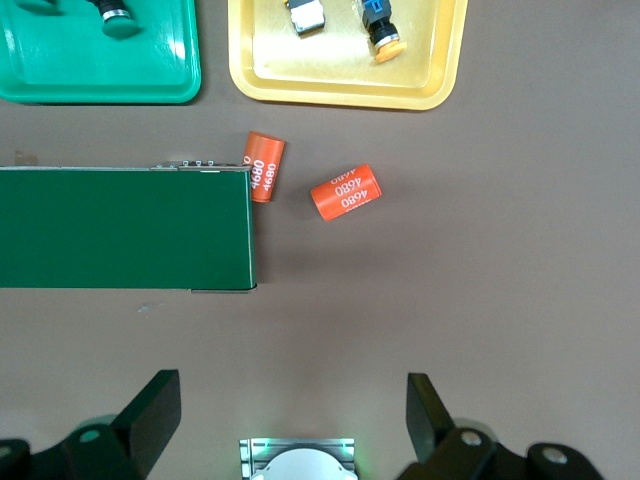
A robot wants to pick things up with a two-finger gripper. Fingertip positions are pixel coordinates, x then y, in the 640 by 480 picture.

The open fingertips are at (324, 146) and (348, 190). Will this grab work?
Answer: No

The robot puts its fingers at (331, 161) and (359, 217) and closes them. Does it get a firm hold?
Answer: Yes

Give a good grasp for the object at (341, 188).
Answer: [[334, 168], [355, 211]]

